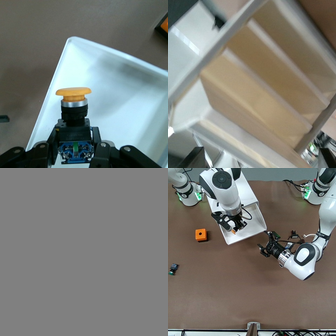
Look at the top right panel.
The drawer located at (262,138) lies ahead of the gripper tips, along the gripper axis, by 0.08 meters.
